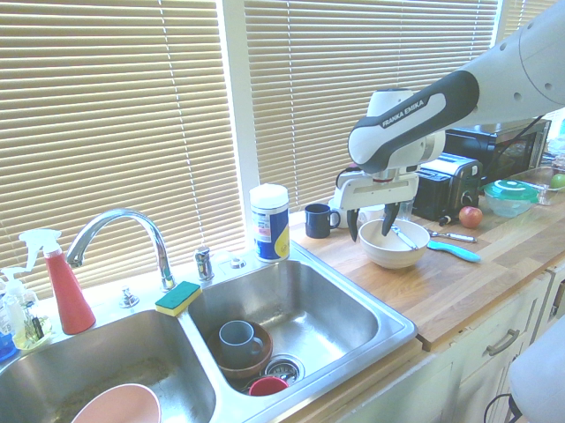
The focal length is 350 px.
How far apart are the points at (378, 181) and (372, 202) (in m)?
0.054
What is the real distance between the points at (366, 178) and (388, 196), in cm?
7.9
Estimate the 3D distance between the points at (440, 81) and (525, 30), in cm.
9.9
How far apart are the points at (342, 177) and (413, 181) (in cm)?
17.2
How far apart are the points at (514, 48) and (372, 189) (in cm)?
39.5
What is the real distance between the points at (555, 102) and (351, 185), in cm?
38.5
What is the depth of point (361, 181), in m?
0.740
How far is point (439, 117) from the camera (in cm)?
46.1
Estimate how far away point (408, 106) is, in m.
0.499
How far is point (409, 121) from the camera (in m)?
0.502
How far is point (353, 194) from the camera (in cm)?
75.1
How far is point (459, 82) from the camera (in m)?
0.433
